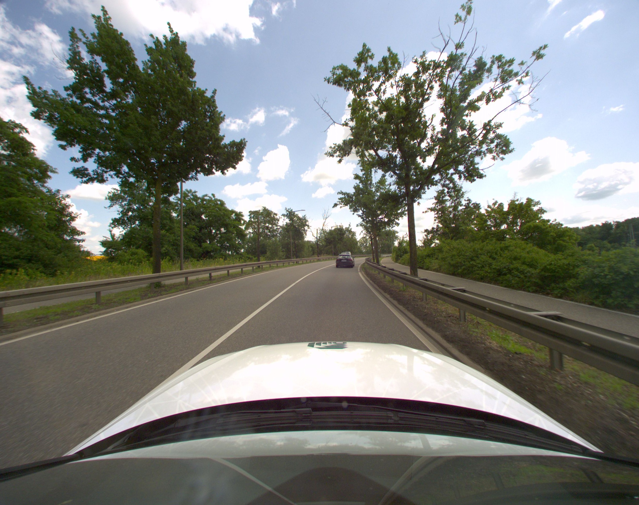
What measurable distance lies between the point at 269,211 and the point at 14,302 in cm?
5588

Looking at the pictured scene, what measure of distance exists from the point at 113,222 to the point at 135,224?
100 inches

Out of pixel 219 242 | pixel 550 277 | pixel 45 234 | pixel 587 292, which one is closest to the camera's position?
pixel 587 292

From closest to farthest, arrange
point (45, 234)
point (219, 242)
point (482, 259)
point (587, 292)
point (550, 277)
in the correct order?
point (587, 292)
point (550, 277)
point (482, 259)
point (45, 234)
point (219, 242)

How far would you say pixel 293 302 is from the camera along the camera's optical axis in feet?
24.0

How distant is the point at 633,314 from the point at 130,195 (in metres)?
34.9

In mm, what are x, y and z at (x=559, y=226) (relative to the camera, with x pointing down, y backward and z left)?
(-1214, -12215, -12008)

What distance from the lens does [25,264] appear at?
14190mm

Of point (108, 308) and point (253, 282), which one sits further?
point (253, 282)

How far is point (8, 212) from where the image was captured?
1455cm

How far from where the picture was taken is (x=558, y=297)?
21.4ft

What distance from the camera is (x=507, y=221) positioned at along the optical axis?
13.6m

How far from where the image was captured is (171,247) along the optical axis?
87.3ft

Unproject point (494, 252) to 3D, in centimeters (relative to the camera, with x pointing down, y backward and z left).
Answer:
(8, -1033, -738)

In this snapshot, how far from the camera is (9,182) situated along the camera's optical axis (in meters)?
14.8

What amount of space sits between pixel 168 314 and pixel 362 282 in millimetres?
8501

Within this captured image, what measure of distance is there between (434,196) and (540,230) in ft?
32.5

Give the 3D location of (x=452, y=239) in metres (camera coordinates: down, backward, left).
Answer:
(-0.95, -18.93, -10.15)

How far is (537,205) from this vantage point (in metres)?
13.4

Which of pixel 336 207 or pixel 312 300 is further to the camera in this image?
pixel 336 207

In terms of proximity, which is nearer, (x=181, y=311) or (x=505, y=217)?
(x=181, y=311)

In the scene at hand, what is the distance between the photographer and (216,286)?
10.8m

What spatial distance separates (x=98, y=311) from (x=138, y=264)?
17.0 meters
